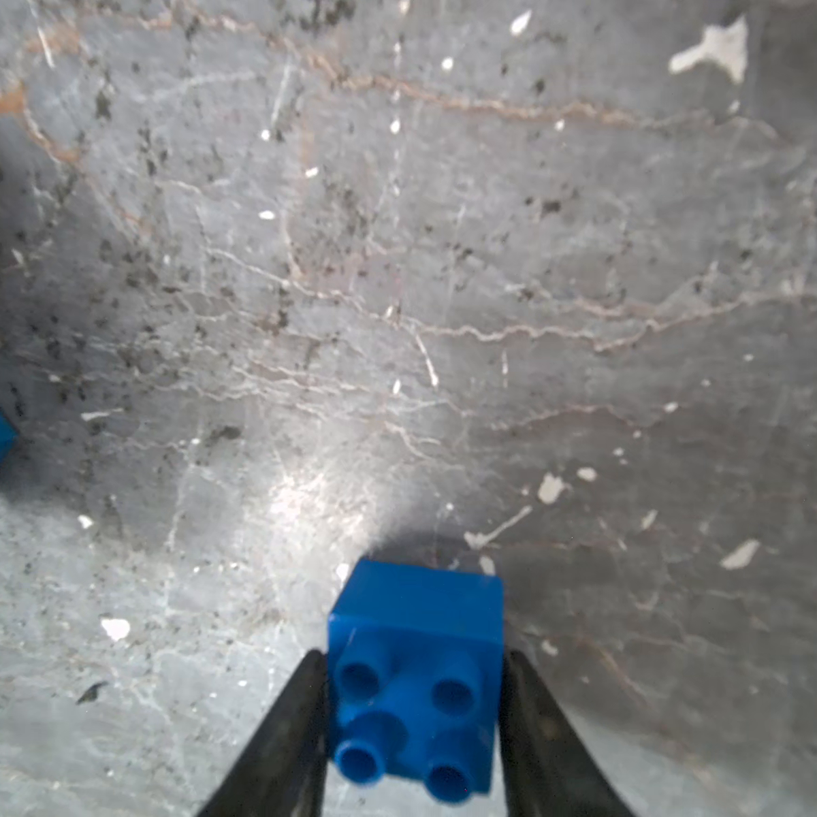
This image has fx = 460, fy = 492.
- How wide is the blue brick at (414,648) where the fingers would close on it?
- My estimate is 3.0 cm.
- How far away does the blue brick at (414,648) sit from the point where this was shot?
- About 8.1 cm.
